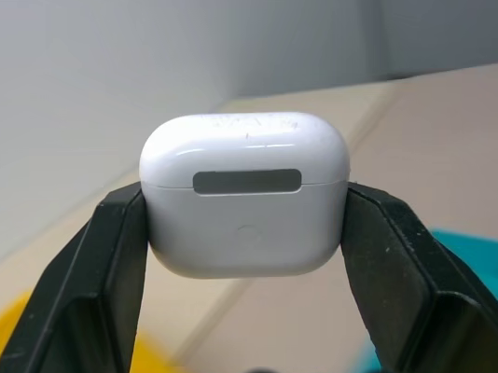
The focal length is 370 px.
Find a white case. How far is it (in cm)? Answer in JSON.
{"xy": [244, 196], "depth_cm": 8.5}
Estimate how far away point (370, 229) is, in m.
0.078
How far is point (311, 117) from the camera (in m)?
0.087
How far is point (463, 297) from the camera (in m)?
0.059
